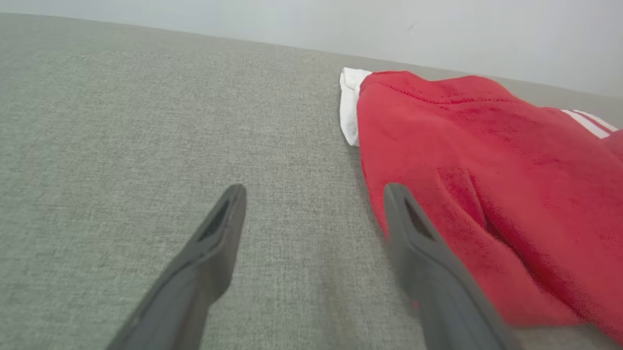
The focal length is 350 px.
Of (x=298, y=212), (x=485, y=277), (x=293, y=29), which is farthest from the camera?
(x=293, y=29)

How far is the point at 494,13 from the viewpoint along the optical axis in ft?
1.729

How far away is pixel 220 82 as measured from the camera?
0.840 feet

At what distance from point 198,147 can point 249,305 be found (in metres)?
0.099

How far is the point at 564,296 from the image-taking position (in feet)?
0.489

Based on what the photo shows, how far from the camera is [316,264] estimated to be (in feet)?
0.494

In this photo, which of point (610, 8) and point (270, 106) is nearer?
point (270, 106)

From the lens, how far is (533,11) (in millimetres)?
529

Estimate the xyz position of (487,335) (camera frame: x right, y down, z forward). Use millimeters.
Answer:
(32, 30, 61)

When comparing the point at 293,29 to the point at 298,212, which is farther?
the point at 293,29

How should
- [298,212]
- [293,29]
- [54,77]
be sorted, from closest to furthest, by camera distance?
[298,212] < [54,77] < [293,29]

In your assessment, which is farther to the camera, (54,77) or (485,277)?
(54,77)

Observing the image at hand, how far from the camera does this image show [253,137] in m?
0.208

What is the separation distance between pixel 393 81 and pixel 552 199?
11.9 centimetres

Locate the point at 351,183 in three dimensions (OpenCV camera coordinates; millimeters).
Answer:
(22, 5, 192)

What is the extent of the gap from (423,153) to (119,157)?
15.9 centimetres

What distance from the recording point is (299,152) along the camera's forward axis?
204 mm

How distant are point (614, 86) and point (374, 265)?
0.745 m

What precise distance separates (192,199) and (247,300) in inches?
2.33

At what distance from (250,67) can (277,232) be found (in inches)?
6.95

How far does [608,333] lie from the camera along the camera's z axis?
0.147 metres

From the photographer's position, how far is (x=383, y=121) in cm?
19.8

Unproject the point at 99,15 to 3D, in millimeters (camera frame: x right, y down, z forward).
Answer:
(-299, -225, 473)
